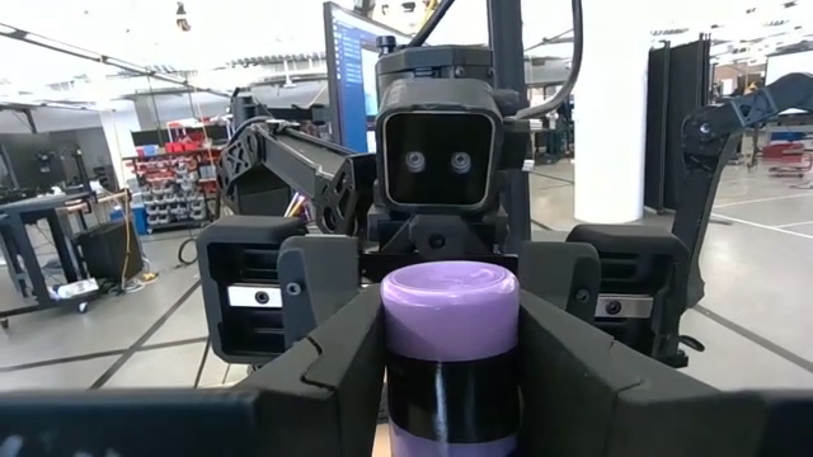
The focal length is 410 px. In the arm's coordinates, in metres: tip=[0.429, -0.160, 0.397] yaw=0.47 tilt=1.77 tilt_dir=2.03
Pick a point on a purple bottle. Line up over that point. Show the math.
Purple bottle: pixel (450, 300)
Spot straight below the gripper: (448, 304)
Error right in the image ≈ -0.001 m
Error up in the image ≈ -0.020 m
Image right, in the arm's axes = (cos(yaw), sin(yaw)) = (cos(0.47), sin(0.47)) = (0.892, 0.453)
Image up, in the arm's axes = (-sin(yaw), cos(yaw)) = (-0.453, 0.892)
Move = error right × image right + error up × image up = -0.001 × (0.892, 0.453) + (-0.020) × (-0.453, 0.892) = (0.008, -0.018) m
Target = tip + move = (0.429, -0.160) + (0.008, -0.018) = (0.437, -0.178) m
Length of the move = √(0.008² + (-0.018)²) = 0.01970 m
Already lined up (within 0.02 m)? 0.01970 < 0.02, so yes
